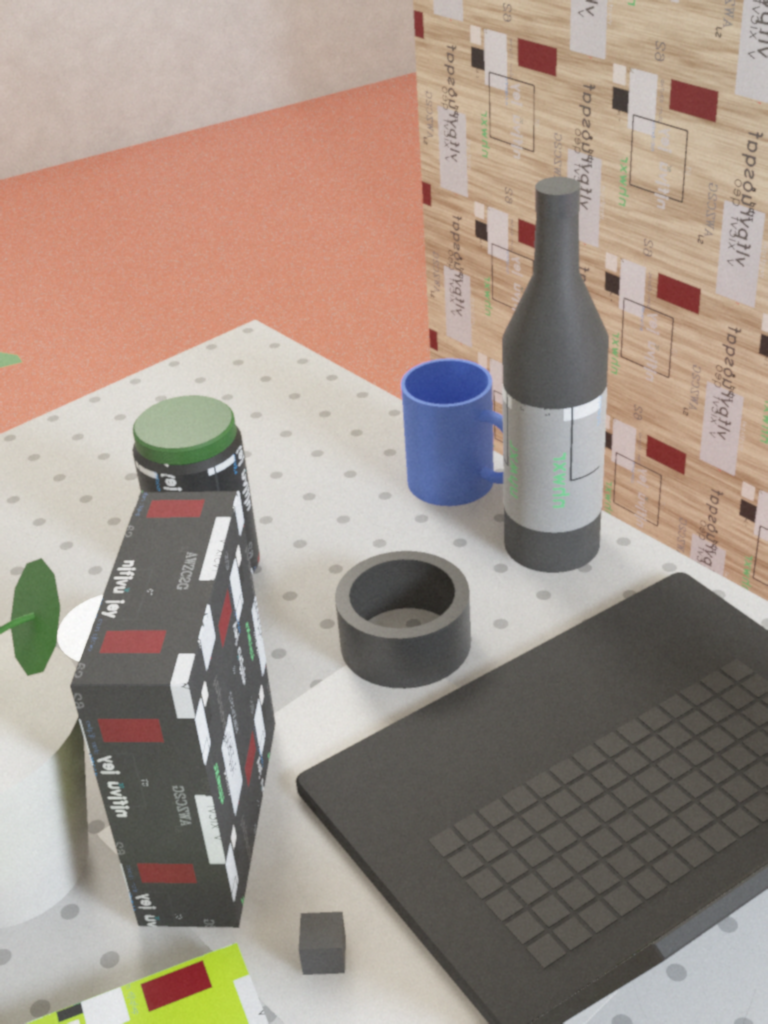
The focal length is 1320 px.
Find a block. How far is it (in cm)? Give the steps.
Pixel: (322, 943)
Edge pixels: (320, 912), (323, 973)
Apparent span = √((323 − 320)² + (973 − 912)²) = 61 px
Real span ≈ 3.3 cm
Distance = focal length × real span ÷ apparent span = 1320 × 3.3 ÷ 61 = 71.4 cm
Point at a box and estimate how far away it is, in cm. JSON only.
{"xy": [180, 708], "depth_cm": 67.3}
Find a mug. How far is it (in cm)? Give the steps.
Pixel: (449, 431)
Edge pixels: (449, 359), (458, 505)
Apparent span = √((458 − 449)² + (505 − 359)²) = 146 px
Real span ≈ 12.2 cm
Distance = focal length × real span ÷ apparent span = 1320 × 12.2 ÷ 146 = 110.3 cm
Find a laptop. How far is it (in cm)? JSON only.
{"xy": [570, 803], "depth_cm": 82.5}
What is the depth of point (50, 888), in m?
0.791
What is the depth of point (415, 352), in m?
2.779
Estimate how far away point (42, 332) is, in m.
2.954
